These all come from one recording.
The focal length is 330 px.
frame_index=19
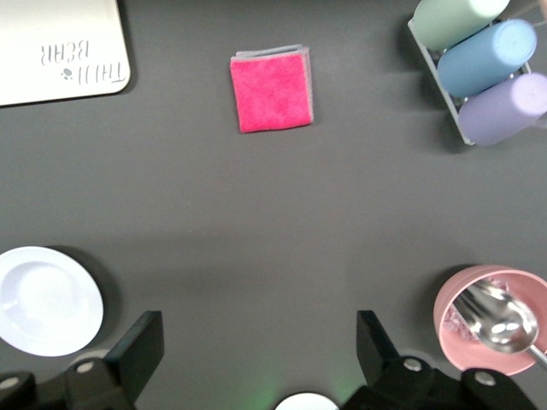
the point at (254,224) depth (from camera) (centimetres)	59
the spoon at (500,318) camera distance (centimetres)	54
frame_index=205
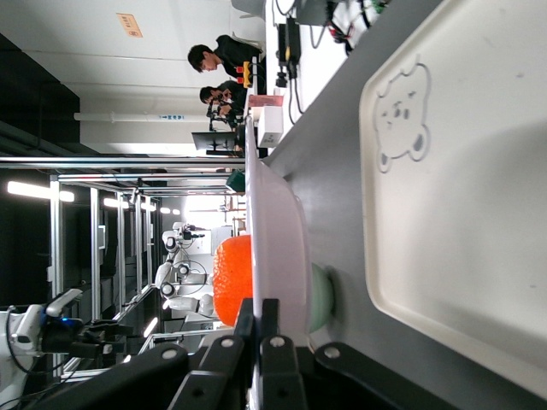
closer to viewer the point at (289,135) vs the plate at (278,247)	plate at (278,247)
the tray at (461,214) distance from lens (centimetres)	26
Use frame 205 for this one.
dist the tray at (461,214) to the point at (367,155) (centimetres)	18
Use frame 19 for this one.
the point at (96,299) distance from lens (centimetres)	60
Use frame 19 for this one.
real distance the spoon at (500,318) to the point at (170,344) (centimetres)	60
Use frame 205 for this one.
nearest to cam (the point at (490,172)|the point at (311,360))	point at (311,360)
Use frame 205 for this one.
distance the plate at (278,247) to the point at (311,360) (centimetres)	7
